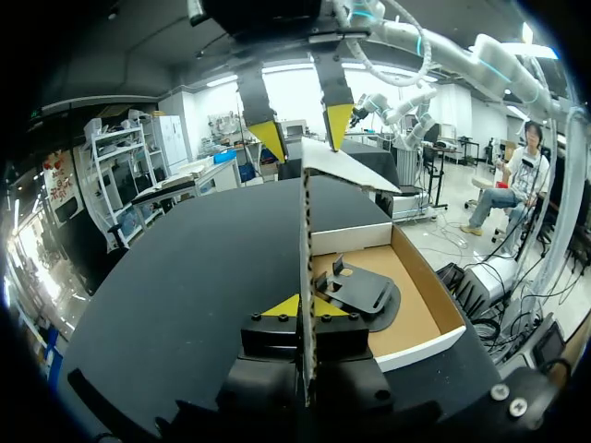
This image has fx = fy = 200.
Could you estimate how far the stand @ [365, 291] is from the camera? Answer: 21.8 cm
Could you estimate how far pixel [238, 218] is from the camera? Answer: 47.4 cm
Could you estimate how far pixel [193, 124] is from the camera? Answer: 359.3 cm
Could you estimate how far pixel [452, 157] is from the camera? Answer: 373.3 cm
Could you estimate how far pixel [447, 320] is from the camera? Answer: 14.6 cm
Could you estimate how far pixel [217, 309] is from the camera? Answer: 22.9 cm
